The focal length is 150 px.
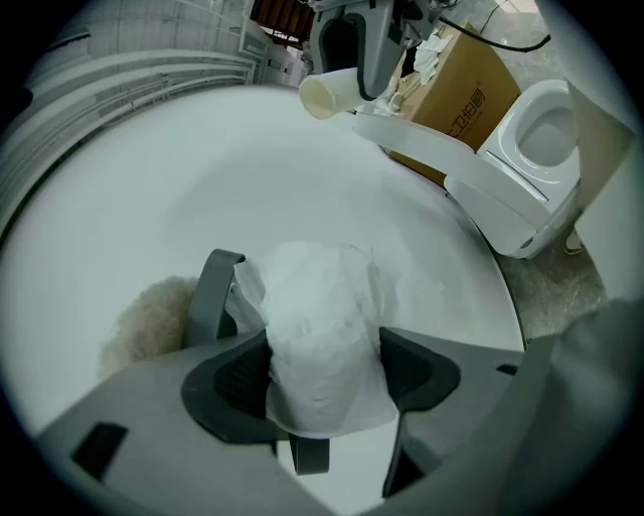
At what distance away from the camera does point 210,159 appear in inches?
10.33

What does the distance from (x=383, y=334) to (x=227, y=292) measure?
0.097 metres

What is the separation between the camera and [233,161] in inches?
10.98

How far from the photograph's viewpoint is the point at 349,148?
501 mm

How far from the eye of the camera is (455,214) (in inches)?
22.21

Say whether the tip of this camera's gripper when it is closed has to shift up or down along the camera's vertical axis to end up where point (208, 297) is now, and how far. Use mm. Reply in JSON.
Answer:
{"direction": "up", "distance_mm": 30}

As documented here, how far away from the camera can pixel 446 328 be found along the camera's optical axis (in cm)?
22.9

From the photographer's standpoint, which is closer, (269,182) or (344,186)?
(269,182)

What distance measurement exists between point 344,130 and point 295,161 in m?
0.437

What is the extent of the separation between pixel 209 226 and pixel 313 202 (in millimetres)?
185

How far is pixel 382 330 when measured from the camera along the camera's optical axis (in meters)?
0.083

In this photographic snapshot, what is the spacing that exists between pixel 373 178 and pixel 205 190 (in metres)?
0.440

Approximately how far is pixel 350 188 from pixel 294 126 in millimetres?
412

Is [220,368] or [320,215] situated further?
[320,215]

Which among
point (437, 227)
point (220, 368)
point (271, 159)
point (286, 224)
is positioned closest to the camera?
point (220, 368)

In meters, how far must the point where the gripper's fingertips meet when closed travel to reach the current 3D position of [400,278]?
0.193

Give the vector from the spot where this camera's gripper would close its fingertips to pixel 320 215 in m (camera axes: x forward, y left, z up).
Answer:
(0.160, 0.013, 0.128)

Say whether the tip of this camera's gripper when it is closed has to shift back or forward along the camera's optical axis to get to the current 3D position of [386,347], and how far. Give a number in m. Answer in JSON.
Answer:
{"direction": "back", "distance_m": 0.037}

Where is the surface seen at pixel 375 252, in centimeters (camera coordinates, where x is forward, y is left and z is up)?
(26.4, -9.5, 0.7)

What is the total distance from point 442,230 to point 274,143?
1.915ft

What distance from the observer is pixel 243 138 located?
0.342 metres

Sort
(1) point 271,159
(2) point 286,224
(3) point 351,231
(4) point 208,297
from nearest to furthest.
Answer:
(4) point 208,297 < (2) point 286,224 < (3) point 351,231 < (1) point 271,159

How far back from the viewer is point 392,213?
14.03 inches

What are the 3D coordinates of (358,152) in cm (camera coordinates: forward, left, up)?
(51.0, -13.7, 39.9)

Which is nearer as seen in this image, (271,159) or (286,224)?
(286,224)

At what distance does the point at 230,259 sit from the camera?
3.41 inches

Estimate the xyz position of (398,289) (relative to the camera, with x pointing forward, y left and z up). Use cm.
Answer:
(23.7, -12.8, -5.7)
